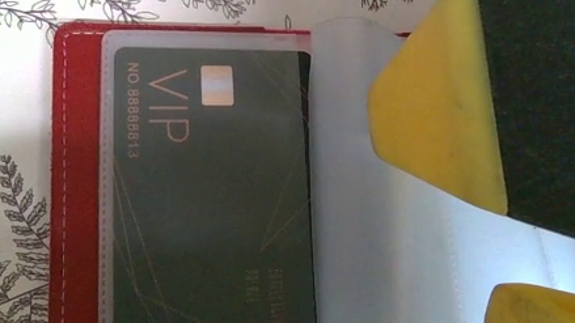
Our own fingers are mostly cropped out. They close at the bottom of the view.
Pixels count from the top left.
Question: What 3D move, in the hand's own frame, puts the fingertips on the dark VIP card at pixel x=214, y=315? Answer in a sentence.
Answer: In gripper coordinates, the offset from the fingertips to the dark VIP card is 5 millimetres left, 26 millimetres down and 23 millimetres forward.

